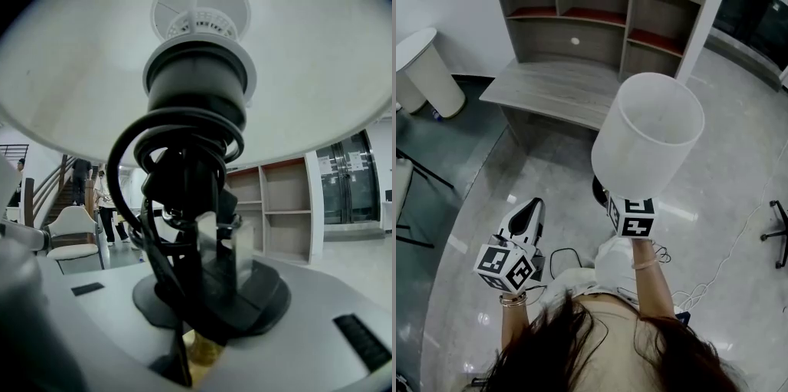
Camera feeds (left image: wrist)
does the surface at (116, 259) sit further than 300 centimeters away from the lens Answer: no
I need to know: is the surface at (121, 260) nearer the camera than the surface at (315, 205) is? Answer: no
The surface at (294, 161) closer than 89 centimeters to the lens? Answer: yes
What's the distance between the surface at (121, 260) and the surface at (116, 259)? Answer in a sentence. Answer: A straight line from the surface at (121, 260) to the surface at (116, 259) would be 8.4 centimeters long.
Estimate how far the surface at (294, 226) lies from the surface at (315, 205) in the physical scene. Answer in a sentence. Answer: Going straight from the surface at (315, 205) to the surface at (294, 226) covers 19.5 centimeters.
Which is closer to where the photo was taken from, the surface at (283, 255) or the surface at (275, 247)? Answer in a sentence. Answer: In the comparison between the surface at (283, 255) and the surface at (275, 247), the closer to the camera is the surface at (283, 255).
